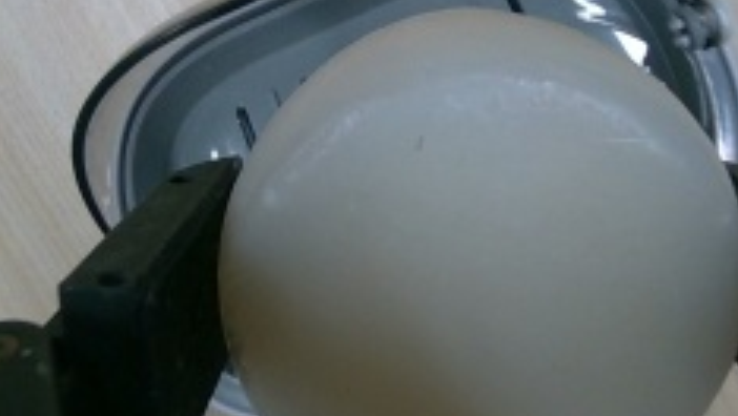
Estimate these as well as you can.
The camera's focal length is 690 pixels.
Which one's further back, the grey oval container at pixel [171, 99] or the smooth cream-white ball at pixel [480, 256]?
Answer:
the grey oval container
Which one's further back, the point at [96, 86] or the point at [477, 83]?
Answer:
the point at [96, 86]
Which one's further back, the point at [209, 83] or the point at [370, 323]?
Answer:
the point at [209, 83]
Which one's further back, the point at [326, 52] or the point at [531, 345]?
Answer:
the point at [326, 52]
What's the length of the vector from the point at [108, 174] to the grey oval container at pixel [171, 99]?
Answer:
2.6 cm
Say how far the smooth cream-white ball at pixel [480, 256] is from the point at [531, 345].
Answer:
1.2 cm
